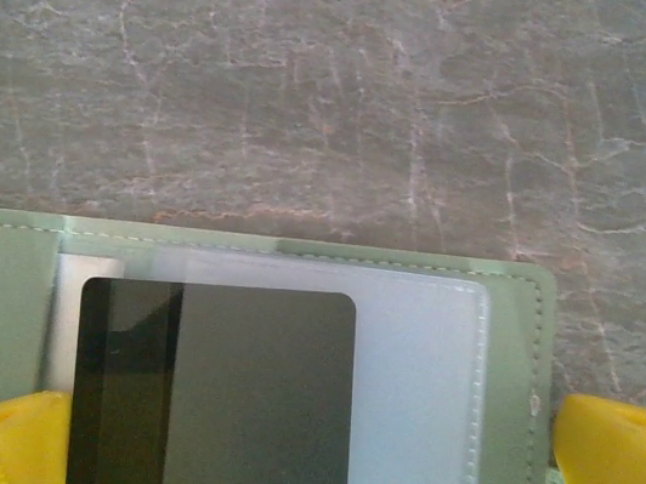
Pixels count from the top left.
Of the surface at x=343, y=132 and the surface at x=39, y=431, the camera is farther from the surface at x=343, y=132.
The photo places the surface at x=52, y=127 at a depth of 10.1 cm.
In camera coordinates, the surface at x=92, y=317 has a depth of 9.1 cm.
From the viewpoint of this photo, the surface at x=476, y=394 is 10.0 cm away.
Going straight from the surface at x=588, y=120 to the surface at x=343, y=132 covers 5.5 cm.
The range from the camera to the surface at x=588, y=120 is 10.5 cm.
